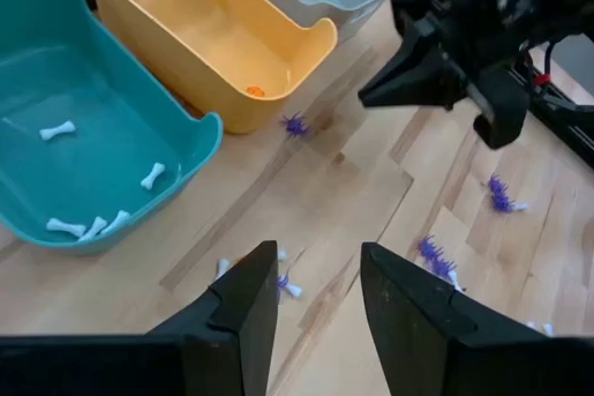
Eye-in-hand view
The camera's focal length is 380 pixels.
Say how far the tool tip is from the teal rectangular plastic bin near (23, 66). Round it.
33 cm.
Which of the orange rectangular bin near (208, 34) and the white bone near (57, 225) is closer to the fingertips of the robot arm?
The white bone.
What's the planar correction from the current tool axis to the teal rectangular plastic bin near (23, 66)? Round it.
Left by 23 cm, up by 5 cm.
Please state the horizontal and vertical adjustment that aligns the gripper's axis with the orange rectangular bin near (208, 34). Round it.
Left by 9 cm, up by 8 cm.
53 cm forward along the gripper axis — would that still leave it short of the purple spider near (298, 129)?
No.
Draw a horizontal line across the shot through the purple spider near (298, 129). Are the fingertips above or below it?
Below.
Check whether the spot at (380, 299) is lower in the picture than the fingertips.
Yes.
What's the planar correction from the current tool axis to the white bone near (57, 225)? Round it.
Left by 18 cm, down by 6 cm.
